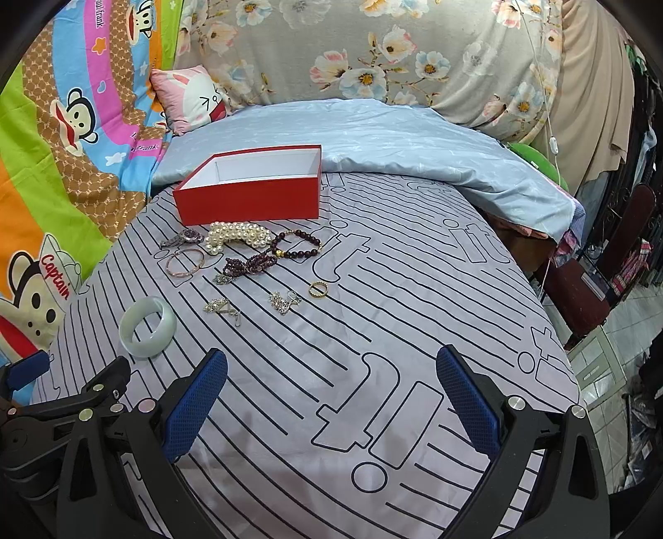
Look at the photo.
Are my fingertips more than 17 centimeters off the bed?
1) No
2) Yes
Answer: 1)
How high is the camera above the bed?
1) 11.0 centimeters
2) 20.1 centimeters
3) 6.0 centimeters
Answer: 2)
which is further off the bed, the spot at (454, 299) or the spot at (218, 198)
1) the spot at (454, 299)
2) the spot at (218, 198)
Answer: 2)
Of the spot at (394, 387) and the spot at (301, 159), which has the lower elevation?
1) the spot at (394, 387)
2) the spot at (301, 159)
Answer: 1)
